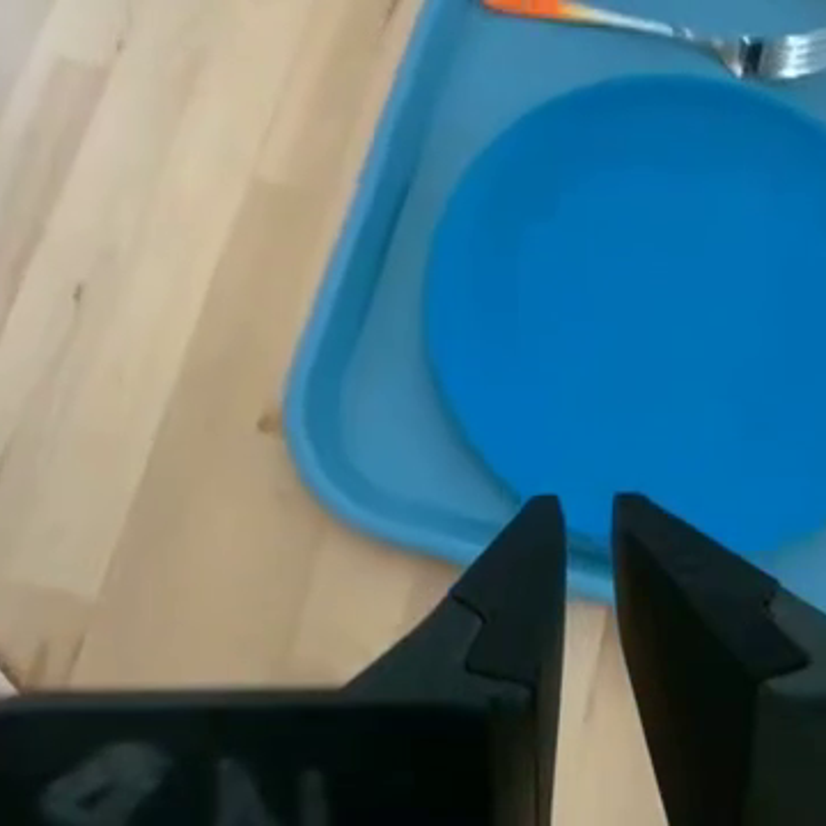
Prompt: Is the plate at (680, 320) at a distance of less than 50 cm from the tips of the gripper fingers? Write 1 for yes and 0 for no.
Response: 1

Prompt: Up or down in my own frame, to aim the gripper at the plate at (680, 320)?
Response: down

